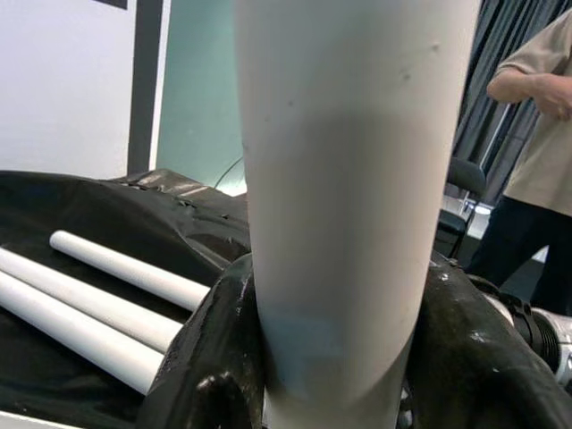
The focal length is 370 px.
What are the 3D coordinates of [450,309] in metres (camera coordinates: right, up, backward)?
(0.028, -0.017, -0.063)

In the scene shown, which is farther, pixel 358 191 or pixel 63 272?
pixel 63 272

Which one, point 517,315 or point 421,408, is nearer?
point 421,408

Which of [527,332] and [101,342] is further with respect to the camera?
[101,342]

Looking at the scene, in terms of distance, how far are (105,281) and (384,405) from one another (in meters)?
0.434

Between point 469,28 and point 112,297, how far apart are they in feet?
1.341

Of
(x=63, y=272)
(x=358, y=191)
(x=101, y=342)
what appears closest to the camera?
(x=358, y=191)

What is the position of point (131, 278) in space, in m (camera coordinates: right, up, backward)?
(-0.189, -0.077, -0.429)

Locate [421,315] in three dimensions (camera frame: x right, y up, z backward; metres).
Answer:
(0.024, -0.019, -0.067)

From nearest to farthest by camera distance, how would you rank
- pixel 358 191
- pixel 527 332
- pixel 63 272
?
pixel 358 191 → pixel 527 332 → pixel 63 272

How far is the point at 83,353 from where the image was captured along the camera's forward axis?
12.75 inches

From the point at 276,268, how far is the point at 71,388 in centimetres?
33.4

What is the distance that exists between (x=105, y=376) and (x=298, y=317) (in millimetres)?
332

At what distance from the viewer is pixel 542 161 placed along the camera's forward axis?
3.038ft

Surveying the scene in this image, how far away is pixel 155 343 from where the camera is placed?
0.339 metres

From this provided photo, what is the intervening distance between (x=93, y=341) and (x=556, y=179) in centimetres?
105.2

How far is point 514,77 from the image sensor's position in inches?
36.47

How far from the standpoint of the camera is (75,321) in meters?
0.341

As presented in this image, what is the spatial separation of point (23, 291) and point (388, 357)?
16.44 inches

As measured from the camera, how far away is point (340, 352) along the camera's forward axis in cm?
6.3

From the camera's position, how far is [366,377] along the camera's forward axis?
66 millimetres

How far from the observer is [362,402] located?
6.9cm

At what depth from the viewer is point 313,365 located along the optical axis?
0.066m
